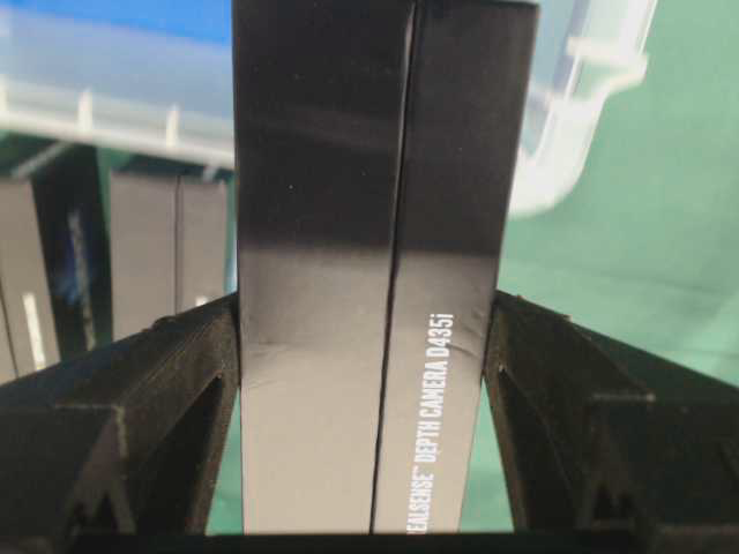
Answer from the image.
(1) From this vantage point, how far off is the spot at pixel column 652, row 223? Answer in mm.
Solution: 444 mm
(2) In this picture, how far from the camera is the spot at pixel column 338, row 125? Answer in mm.
Solution: 133 mm
(3) the depth at the spot at pixel column 308, row 122? Answer in mm.
Solution: 133 mm
(4) How much distance separates the camera from the spot at pixel column 261, row 225? Answer in mm.
Solution: 142 mm
